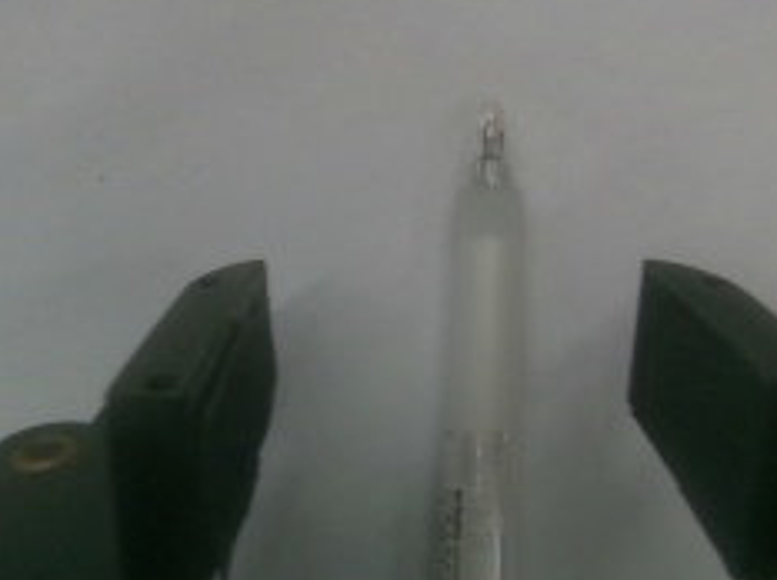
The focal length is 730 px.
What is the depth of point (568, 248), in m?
0.12
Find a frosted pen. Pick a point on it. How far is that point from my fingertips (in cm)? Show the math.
Where the fingertips would meet: at (445, 318), depth ~ 11.4 cm
Frosted pen: at (488, 241), depth ~ 12.4 cm
Forward = object depth - fingertip depth = 12.4 - 11.4 = 1.0 cm
Right of the fingertips ~ 0.8 cm
Down from the fingertips ~ -1.2 cm
Distance = sqrt(forward**2 + right**2 + down**2) = sqrt(1.0**2 + 0.8**2 + (-1.2)**2) = 1.8 cm
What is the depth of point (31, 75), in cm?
12.6
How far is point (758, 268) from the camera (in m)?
0.12
